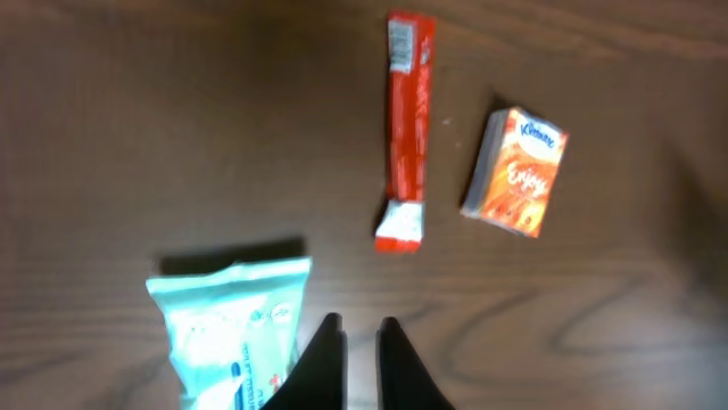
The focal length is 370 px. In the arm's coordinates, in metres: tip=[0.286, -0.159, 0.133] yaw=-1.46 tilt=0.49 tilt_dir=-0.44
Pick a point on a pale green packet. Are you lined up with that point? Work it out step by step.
Pale green packet: at (231, 309)
Spot straight below the gripper: (302, 248)
Gap right in the picture: about -0.042 m
Gap up in the picture: about -0.030 m
Picture right, in the arm's axes = (cos(yaw), sin(yaw)) = (cos(-1.46), sin(-1.46)) = (0.111, -0.994)
Picture up, in the arm's axes = (-sin(yaw), cos(yaw)) = (0.994, 0.111)
Move = gap right * picture right + gap up * picture up = -0.042 * (0.111, -0.994) + (-0.030) * (0.994, 0.111) = (-0.034, 0.038) m
Goal = tip + move = (0.286, -0.159) + (-0.034, 0.038) = (0.252, -0.121) m
Distance to move = sqrt((-0.034)^2 + 0.038^2) = 0.051 m
Lined up (within 0.02 m)? 0.051 >= 0.02, so no
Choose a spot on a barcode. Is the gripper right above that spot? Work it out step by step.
Barcode: at (400, 29)
Spot straight below the gripper: (302, 248)
Gap right in the picture: about 0.061 m
Gap up in the picture: about 0.142 m
Picture right, in the arm's axes = (cos(yaw), sin(yaw)) = (cos(-1.46), sin(-1.46)) = (0.111, -0.994)
Picture up, in the arm's axes = (-sin(yaw), cos(yaw)) = (0.994, 0.111)
Move = gap right * picture right + gap up * picture up = 0.061 * (0.111, -0.994) + 0.142 * (0.994, 0.111) = (0.148, -0.045) m
Goal = tip + move = (0.286, -0.159) + (0.148, -0.045) = (0.434, -0.204) m
Distance to move = sqrt(0.148^2 + (-0.045)^2) = 0.155 m
Lined up (within 0.02 m)? 0.155 >= 0.02, so no
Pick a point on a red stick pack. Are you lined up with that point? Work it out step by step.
Red stick pack: at (400, 231)
Spot straight below the gripper: (302, 248)
Gap right in the picture: about 0.063 m
Gap up in the picture: about 0.011 m
Picture right, in the arm's axes = (cos(yaw), sin(yaw)) = (cos(-1.46), sin(-1.46)) = (0.111, -0.994)
Picture up, in the arm's axes = (-sin(yaw), cos(yaw)) = (0.994, 0.111)
Move = gap right * picture right + gap up * picture up = 0.063 * (0.111, -0.994) + 0.011 * (0.994, 0.111) = (0.018, -0.061) m
Goal = tip + move = (0.286, -0.159) + (0.018, -0.061) = (0.304, -0.220) m
Distance to move = sqrt(0.018^2 + (-0.061)^2) = 0.064 m
Lined up (within 0.02 m)? 0.064 >= 0.02, so no
